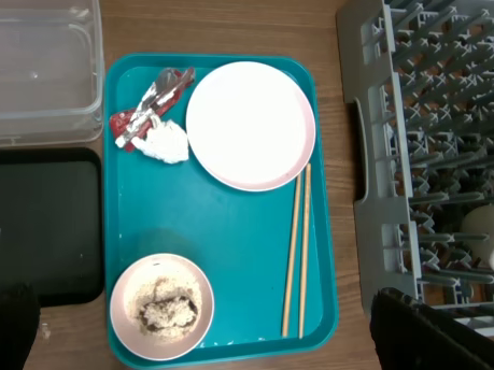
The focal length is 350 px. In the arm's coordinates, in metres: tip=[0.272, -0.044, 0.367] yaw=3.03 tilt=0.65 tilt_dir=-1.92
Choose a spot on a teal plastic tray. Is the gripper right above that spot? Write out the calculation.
Teal plastic tray: at (175, 213)
Spot straight below the gripper: (156, 253)
Offset right in the picture ≈ 0.026 m
Offset up in the picture ≈ 0.051 m
Picture right, in the arm's axes = (cos(yaw), sin(yaw)) = (cos(3.03), sin(3.03)) = (-0.994, 0.111)
Picture up, in the arm's axes = (-sin(yaw), cos(yaw)) = (-0.111, -0.994)
Move = offset right × picture right + offset up × picture up = 0.026 × (-0.994, 0.111) + 0.051 × (-0.111, -0.994) = (-0.032, -0.048) m
New position = tip + move = (0.272, -0.044) + (-0.032, -0.048) = (0.240, -0.092) m
Length of the move = √((-0.032)² + (-0.048)²) = 0.058 m
Lined up (within 0.02 m)? 0.058 ≥ 0.02, so no
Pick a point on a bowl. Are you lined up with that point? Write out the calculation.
Bowl: at (164, 264)
Spot straight below the gripper: (156, 253)
Offset right in the picture ≈ 0.011 m
Offset up in the picture ≈ -0.013 m
Picture right, in the arm's axes = (cos(yaw), sin(yaw)) = (cos(3.03), sin(3.03)) = (-0.994, 0.111)
Picture up, in the arm's axes = (-sin(yaw), cos(yaw)) = (-0.111, -0.994)
Move = offset right × picture right + offset up × picture up = 0.011 × (-0.994, 0.111) + (-0.013) × (-0.111, -0.994) = (-0.009, 0.014) m
New position = tip + move = (0.272, -0.044) + (-0.009, 0.014) = (0.263, -0.030) m
Length of the move = √((-0.009)² + 0.014²) = 0.017 m
Lined up (within 0.02 m)? 0.017 < 0.02, so yes
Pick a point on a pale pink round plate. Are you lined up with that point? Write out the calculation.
Pale pink round plate: at (250, 112)
Spot straight below the gripper: (156, 253)
Offset right in the picture ≈ 0.130 m
Offset up in the picture ≈ 0.198 m
Picture right, in the arm's axes = (cos(yaw), sin(yaw)) = (cos(3.03), sin(3.03)) = (-0.994, 0.111)
Picture up, in the arm's axes = (-sin(yaw), cos(yaw)) = (-0.111, -0.994)
Move = offset right × picture right + offset up × picture up = 0.130 × (-0.994, 0.111) + 0.198 × (-0.111, -0.994) = (-0.151, -0.182) m
New position = tip + move = (0.272, -0.044) + (-0.151, -0.182) = (0.121, -0.226) m
Length of the move = √((-0.151)² + (-0.182)²) = 0.236 m
Lined up (within 0.02 m)? 0.236 ≥ 0.02, so no
